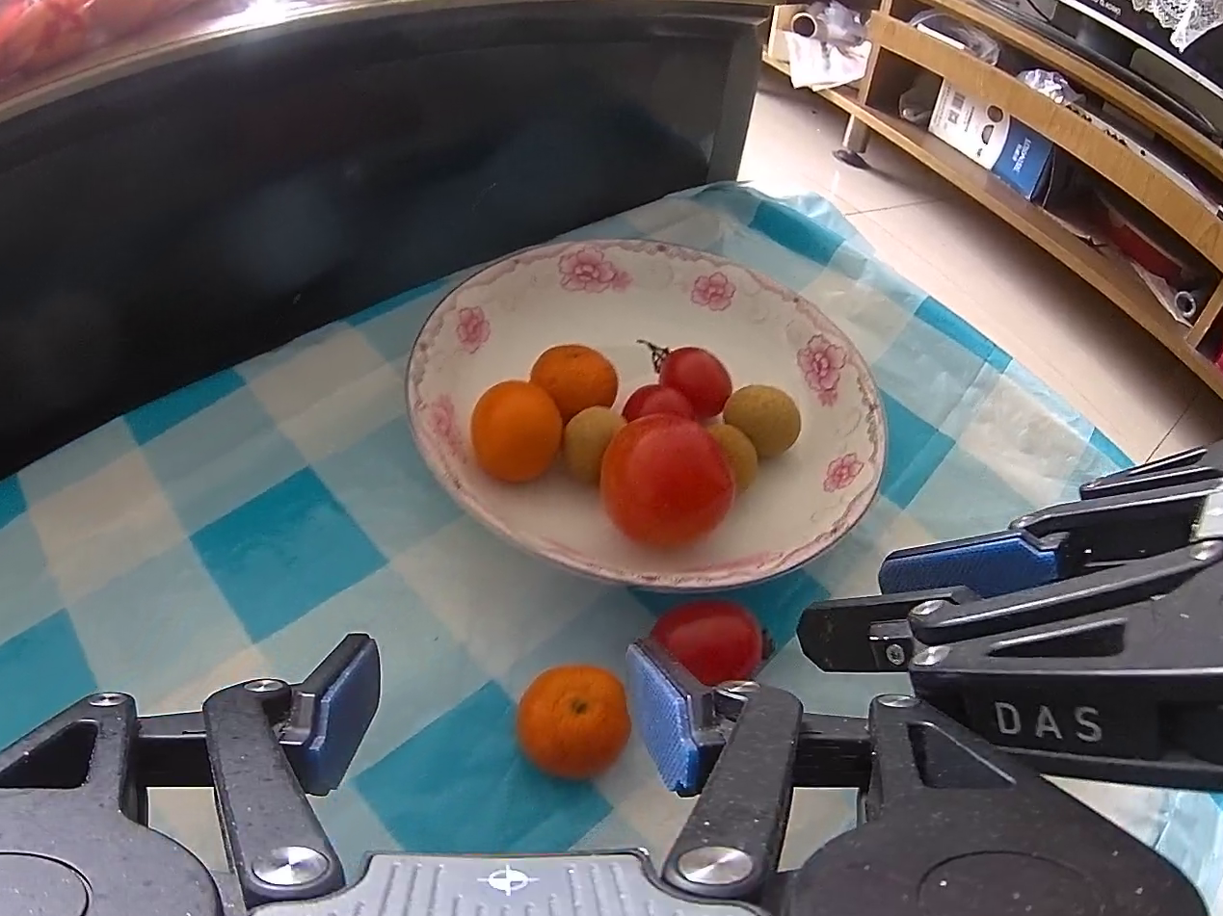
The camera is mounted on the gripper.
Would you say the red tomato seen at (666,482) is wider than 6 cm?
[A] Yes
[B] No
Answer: [B] No
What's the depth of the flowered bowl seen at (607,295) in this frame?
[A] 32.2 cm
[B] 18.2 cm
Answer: [A] 32.2 cm
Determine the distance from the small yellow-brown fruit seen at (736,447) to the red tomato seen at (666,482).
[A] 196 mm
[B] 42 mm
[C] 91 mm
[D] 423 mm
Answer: [B] 42 mm
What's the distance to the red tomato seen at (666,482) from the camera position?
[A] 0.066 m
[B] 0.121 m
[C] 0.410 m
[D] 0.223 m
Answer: [D] 0.223 m
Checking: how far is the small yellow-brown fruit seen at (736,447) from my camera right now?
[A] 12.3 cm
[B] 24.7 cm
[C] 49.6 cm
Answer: [B] 24.7 cm
